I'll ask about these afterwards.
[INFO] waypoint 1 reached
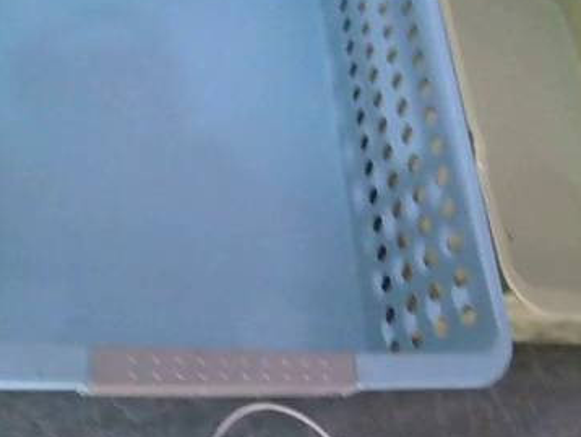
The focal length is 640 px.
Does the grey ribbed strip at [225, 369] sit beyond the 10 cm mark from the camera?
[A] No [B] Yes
B
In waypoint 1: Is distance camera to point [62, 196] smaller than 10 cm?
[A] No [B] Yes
A
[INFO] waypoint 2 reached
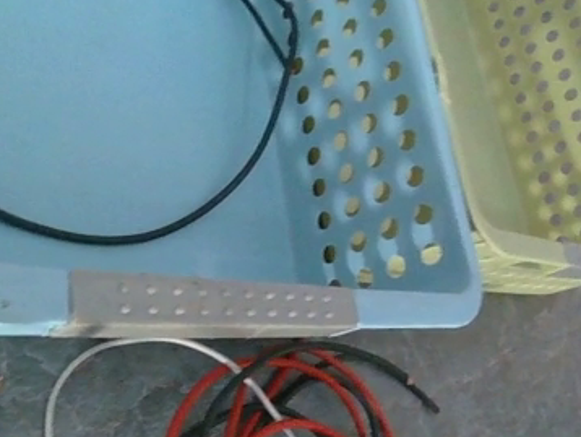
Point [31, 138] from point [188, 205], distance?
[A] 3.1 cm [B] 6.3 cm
B
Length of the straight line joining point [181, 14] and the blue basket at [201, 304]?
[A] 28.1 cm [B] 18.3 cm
B
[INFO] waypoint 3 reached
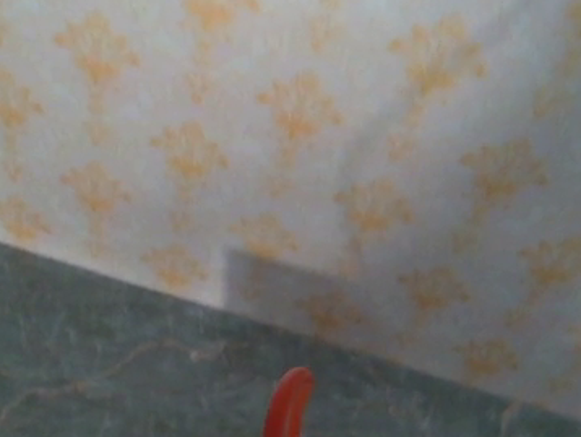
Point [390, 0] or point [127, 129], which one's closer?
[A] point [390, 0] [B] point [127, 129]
A
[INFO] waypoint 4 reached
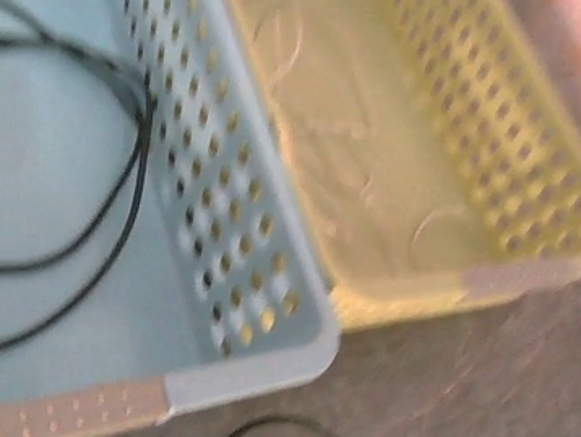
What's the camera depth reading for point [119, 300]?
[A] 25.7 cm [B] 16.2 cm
A
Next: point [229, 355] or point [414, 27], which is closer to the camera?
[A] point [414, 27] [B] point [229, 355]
B
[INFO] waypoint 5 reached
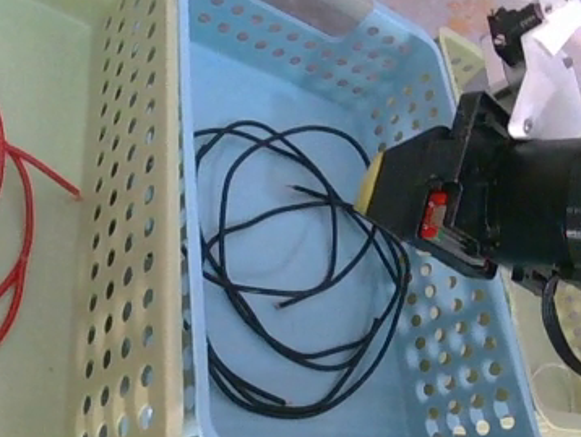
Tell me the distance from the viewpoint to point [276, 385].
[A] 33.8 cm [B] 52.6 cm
A
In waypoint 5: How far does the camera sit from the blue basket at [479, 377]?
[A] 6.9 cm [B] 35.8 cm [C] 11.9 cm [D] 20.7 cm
B
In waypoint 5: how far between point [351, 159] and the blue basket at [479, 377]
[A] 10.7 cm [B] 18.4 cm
B
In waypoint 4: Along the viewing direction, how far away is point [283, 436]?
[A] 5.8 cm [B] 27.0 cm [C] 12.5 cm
B
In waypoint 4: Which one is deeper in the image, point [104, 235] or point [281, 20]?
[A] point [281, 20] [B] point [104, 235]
A
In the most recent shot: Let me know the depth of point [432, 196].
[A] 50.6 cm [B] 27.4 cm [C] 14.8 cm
B
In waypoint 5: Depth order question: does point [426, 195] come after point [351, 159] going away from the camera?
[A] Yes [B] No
B
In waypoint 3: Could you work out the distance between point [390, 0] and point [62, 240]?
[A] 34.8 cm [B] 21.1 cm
A
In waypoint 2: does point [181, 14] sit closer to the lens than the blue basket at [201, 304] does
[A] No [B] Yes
A
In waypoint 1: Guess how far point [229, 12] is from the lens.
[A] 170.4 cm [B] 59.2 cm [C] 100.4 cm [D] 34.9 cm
D
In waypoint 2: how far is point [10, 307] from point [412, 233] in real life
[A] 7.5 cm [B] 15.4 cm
B
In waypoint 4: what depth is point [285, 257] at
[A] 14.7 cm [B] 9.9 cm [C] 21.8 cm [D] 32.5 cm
C
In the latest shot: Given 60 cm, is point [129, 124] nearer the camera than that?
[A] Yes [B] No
A
